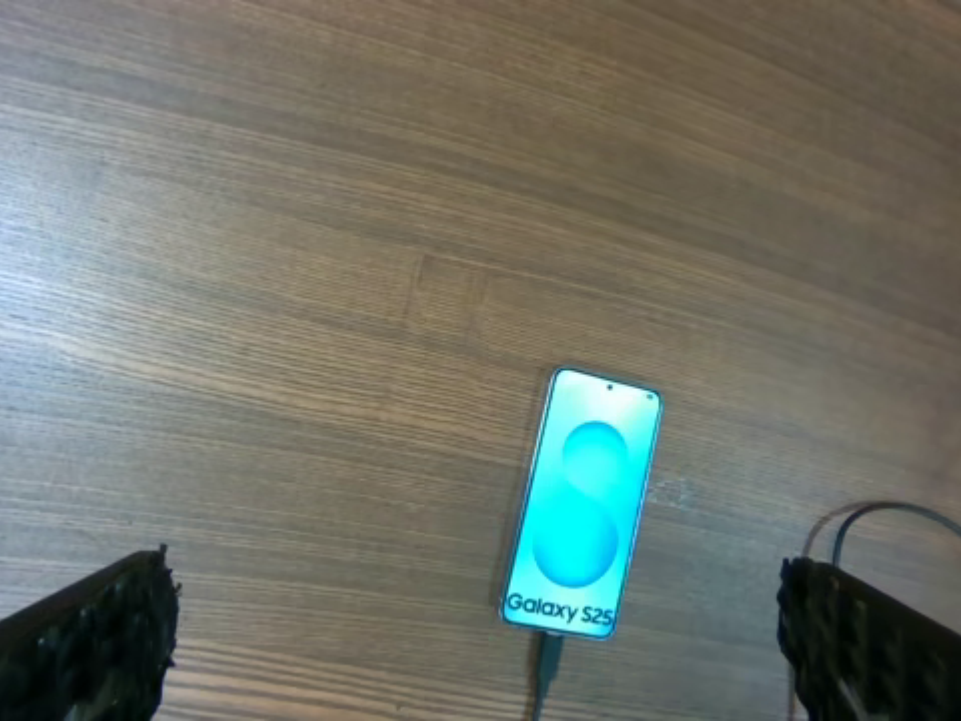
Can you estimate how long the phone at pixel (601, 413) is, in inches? Approximately 5.7 in
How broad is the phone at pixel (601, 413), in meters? Approximately 0.070 m
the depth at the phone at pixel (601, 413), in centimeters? Approximately 37.6 cm
